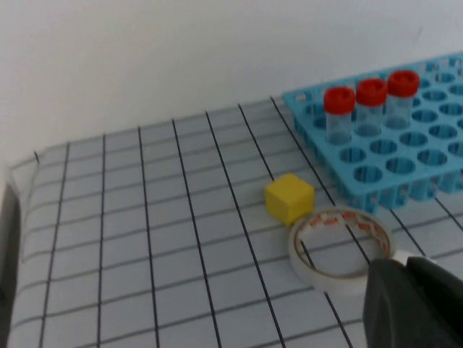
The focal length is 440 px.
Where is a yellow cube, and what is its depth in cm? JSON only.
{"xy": [290, 197], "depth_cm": 44.0}
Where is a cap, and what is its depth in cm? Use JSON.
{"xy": [340, 98], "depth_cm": 44.5}
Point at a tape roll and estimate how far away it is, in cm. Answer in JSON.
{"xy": [322, 280], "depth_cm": 38.5}
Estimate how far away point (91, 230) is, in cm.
49.0
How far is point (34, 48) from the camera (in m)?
0.56
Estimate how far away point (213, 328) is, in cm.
37.6
